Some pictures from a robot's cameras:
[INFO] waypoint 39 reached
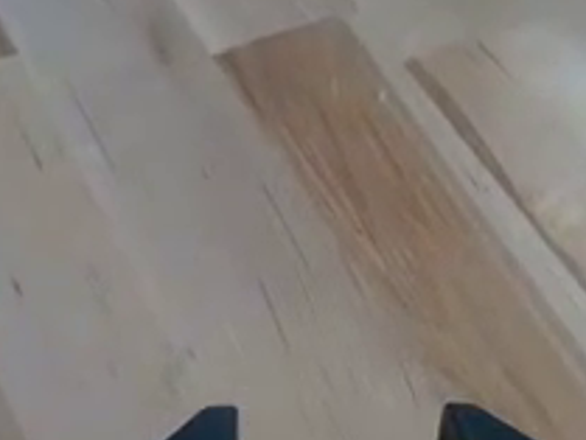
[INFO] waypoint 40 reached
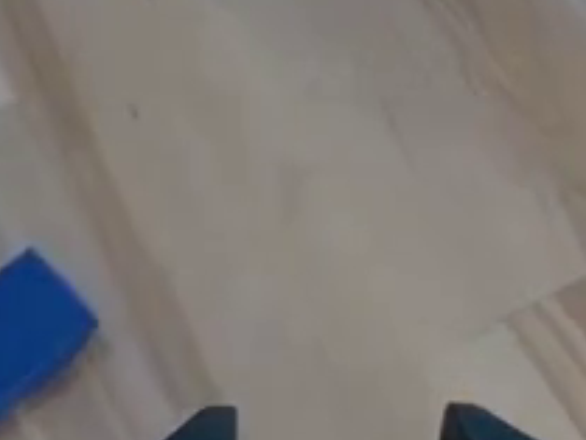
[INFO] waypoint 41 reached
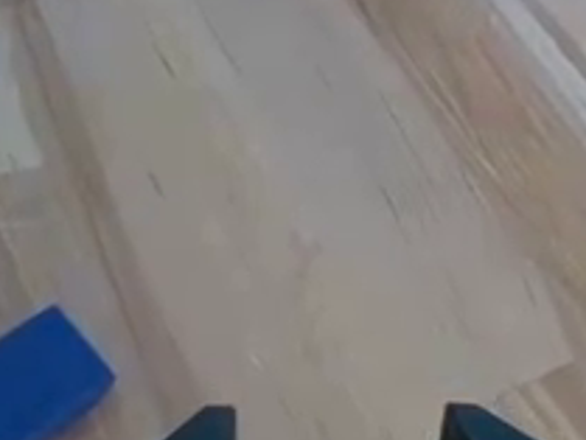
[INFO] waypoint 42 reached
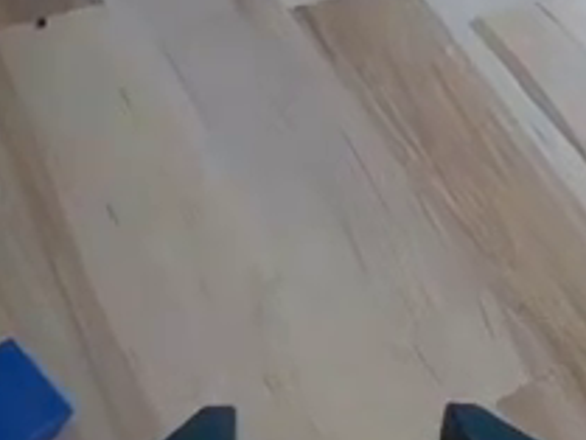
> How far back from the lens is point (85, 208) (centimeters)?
19.8
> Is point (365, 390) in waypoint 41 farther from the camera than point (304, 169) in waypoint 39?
No
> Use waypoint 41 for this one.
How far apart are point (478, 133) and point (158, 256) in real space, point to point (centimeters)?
8.2
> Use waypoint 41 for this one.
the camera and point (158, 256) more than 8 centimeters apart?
Yes
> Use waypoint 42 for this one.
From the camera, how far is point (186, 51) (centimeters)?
23.1
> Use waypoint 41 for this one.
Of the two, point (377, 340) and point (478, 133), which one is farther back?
point (478, 133)
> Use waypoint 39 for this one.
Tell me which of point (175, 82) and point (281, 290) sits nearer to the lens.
point (281, 290)
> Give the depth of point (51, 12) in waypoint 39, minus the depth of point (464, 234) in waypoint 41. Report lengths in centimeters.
3.5
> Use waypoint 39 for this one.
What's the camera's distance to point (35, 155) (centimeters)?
20.7
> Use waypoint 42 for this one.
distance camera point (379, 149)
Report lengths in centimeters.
22.0
